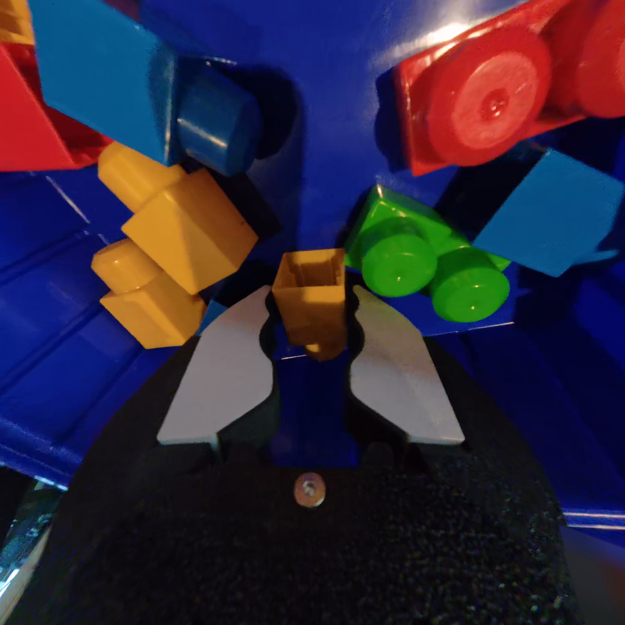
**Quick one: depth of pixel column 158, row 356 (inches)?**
6.5 inches.

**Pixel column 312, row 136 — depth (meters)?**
0.104 meters.

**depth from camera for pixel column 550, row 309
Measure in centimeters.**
14.1 centimeters.

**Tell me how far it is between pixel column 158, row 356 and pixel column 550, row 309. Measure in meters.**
0.228 meters.

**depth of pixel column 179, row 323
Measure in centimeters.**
14.6 centimeters.

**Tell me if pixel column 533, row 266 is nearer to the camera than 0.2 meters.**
Yes.

